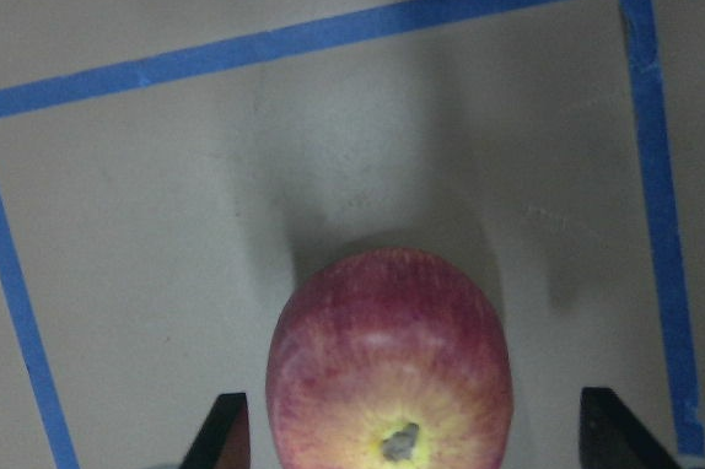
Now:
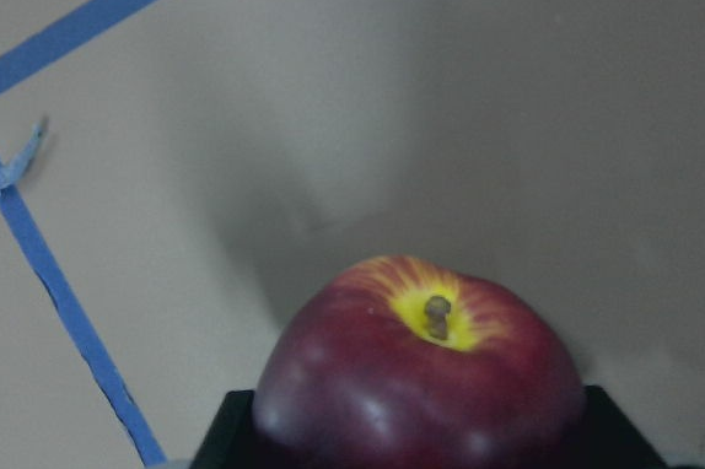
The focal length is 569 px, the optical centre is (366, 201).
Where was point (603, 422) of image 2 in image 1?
on the gripper
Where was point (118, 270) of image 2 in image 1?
out of view
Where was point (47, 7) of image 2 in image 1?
out of view
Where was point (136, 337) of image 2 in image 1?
out of view
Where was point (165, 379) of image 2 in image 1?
out of view
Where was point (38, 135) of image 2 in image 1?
out of view
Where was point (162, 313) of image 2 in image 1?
out of view
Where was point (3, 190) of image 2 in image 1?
out of view
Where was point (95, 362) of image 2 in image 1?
out of view
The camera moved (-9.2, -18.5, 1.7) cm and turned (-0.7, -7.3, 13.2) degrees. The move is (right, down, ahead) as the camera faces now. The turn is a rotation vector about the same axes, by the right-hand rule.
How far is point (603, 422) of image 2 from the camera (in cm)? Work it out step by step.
Same point in image 1: it moves with the camera, so can't triangulate
Depth: about 13.1 cm
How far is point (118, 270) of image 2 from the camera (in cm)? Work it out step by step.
Same point in image 1: out of view, so can't triangulate
Depth: about 18.3 cm
